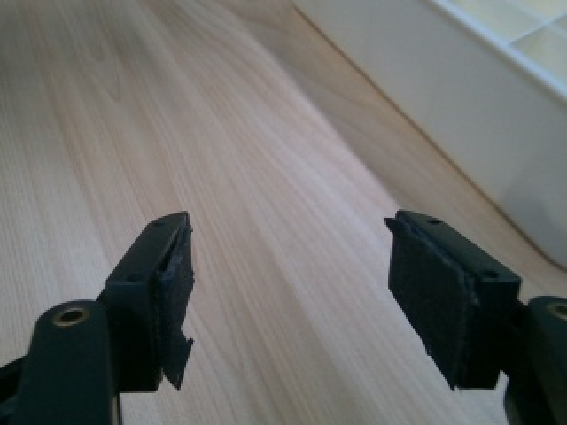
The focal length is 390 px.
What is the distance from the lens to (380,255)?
0.640ft

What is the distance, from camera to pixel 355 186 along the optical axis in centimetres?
21.5

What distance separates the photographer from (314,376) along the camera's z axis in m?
0.167

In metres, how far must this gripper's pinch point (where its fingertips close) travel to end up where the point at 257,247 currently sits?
0.087

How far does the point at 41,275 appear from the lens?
0.191 metres

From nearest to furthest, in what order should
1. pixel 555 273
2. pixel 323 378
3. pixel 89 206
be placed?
pixel 323 378 → pixel 555 273 → pixel 89 206

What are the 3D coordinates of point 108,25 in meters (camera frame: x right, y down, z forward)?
(-0.139, -0.149, 0.295)

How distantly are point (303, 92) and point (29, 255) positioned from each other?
0.618 feet

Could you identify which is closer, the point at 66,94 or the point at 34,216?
the point at 34,216

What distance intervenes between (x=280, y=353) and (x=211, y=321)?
35mm

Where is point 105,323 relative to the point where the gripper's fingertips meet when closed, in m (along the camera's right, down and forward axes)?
(-0.030, 0.011, -0.054)

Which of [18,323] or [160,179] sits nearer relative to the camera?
[18,323]

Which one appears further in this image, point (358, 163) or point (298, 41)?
point (298, 41)

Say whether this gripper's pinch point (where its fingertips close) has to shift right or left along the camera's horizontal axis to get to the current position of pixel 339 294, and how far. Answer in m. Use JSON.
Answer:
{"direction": "right", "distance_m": 0.025}

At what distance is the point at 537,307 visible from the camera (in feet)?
0.221

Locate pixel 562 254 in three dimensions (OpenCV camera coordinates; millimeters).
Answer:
(125, 19, 181)

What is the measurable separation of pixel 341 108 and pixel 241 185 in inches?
3.22

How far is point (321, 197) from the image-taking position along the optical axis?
0.696ft

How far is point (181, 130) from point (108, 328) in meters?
0.195

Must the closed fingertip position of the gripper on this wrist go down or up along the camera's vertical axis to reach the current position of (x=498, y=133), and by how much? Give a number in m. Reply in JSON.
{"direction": "up", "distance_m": 0.041}

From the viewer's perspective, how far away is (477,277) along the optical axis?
0.070 metres

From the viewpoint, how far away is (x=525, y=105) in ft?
0.515

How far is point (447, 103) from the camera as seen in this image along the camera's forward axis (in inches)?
7.72

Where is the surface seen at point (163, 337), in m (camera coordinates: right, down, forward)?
(-0.022, 0.023, 0.069)

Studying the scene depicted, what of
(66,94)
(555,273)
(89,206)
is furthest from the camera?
(66,94)

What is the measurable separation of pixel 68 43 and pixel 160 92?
10.2 cm

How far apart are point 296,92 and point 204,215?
10.4 cm
